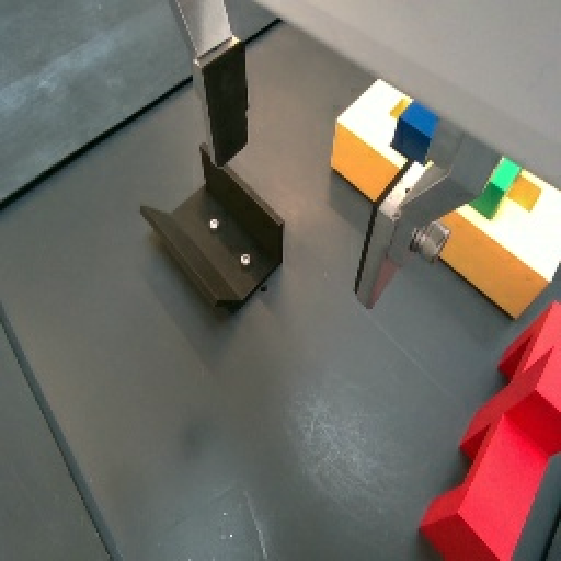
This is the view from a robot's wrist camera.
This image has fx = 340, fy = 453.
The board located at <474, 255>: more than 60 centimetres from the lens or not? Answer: No
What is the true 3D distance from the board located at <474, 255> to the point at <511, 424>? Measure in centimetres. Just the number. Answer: 14.1
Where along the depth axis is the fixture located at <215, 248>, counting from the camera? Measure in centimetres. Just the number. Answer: 35.7
